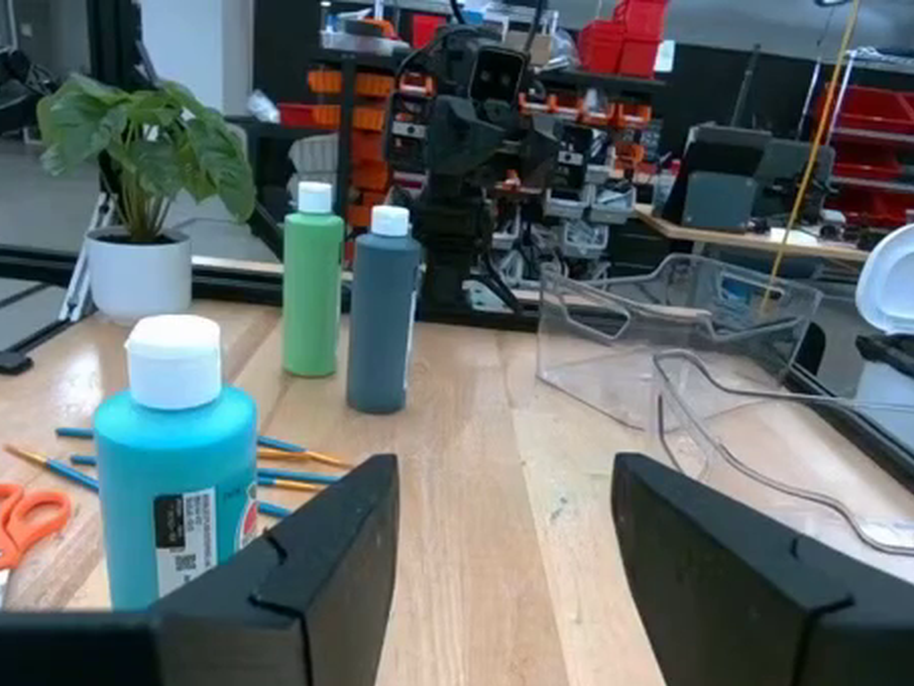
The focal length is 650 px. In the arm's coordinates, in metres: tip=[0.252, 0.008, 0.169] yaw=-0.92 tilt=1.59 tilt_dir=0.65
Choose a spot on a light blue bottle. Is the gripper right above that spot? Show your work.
Light blue bottle: pixel (176, 485)
Spot straight below the gripper: below the picture
Offset right in the picture ≈ -0.085 m
Offset up in the picture ≈ 0.075 m
Picture right, in the arm's axes = (cos(yaw), sin(yaw)) = (cos(-0.92), sin(-0.92)) = (0.606, -0.796)
Picture up, in the arm's axes = (-sin(yaw), cos(yaw)) = (0.796, 0.606)
Move = offset right × picture right + offset up × picture up = -0.085 × (0.606, -0.796) + 0.075 × (0.796, 0.606) = (0.008, 0.113) m
Goal = tip + move = (0.252, 0.008) + (0.008, 0.113) = (0.260, 0.121) m
Distance to move = √(0.008² + 0.113²) = 0.113 m
Lined up (within 0.02 m)? 0.113 ≥ 0.02, so no
